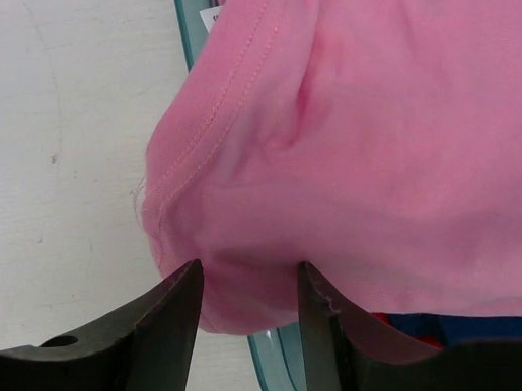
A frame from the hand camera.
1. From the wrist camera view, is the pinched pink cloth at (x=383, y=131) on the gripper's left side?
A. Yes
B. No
B. No
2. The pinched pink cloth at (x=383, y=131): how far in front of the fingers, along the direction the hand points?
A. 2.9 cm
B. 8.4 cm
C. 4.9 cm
C. 4.9 cm
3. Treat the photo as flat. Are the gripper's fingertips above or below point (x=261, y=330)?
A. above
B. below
A. above
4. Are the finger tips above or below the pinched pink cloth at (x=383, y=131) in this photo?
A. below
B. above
A. below
